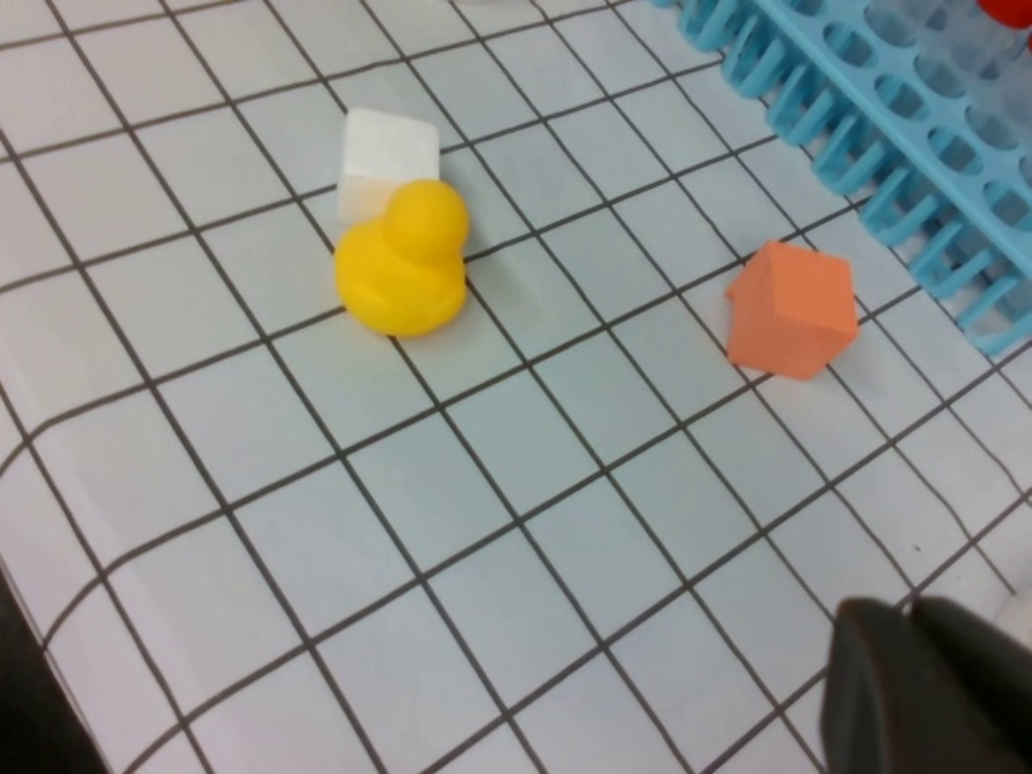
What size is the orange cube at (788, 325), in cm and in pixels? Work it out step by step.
Physical size ≈ 4.9 cm
Opposite edges: (776, 374), (808, 248)
Size in pixels = √((808 − 776)² + (374 − 248)²) = 130 px
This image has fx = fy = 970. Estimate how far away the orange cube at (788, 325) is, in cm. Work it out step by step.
Distance from the camera = focal length × physical size ÷ size in pixels = 970 × 4.9 ÷ 130 = 36.6 cm
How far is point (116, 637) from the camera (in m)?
0.274
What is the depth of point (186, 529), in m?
0.292
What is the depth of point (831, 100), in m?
0.434
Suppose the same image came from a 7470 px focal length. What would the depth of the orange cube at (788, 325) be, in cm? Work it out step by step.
Distance from the camera = focal length × physical size ÷ size in pixels = 7470 × 4.9 ÷ 130 = 281.6 cm
